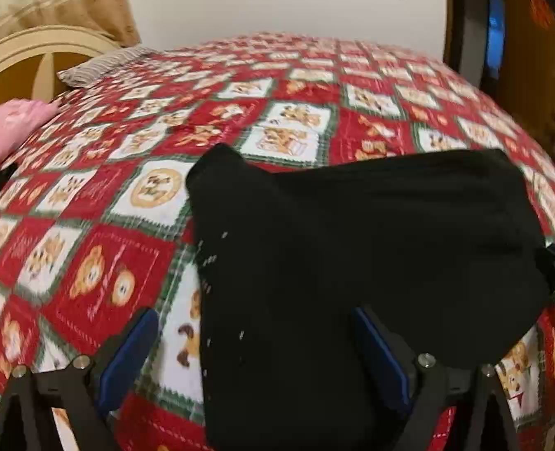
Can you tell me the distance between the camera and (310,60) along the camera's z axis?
0.524 metres

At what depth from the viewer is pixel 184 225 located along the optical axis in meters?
0.171

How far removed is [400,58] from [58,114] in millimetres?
1131

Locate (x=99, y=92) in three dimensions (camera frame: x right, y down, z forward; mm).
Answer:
(-577, -464, 603)

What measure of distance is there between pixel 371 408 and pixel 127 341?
10.1 cm

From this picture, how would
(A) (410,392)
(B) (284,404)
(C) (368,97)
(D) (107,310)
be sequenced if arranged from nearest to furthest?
(A) (410,392) < (B) (284,404) < (D) (107,310) < (C) (368,97)

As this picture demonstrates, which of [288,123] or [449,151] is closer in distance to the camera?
[449,151]

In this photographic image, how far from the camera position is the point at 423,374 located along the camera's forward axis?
0.204 ft

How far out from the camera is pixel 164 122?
1.041ft

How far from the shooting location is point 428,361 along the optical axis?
0.067m

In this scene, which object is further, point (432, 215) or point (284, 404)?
point (432, 215)

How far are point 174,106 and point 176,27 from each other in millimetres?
1815

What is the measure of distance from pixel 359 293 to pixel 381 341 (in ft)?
0.122

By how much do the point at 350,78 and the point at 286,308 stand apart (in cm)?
44.4

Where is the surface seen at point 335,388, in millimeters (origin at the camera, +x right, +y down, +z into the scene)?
(26, 67, 88)

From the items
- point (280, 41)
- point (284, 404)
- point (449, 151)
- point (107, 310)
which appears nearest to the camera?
point (284, 404)

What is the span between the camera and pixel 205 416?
0.087 metres

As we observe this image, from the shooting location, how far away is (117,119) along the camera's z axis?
370mm

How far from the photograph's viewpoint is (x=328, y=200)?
15.9 cm

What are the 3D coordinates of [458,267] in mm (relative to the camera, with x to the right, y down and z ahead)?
(107, 23, 119)

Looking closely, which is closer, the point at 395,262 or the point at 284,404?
the point at 284,404

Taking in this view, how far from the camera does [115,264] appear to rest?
0.489ft

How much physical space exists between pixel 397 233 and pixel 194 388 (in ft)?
0.461
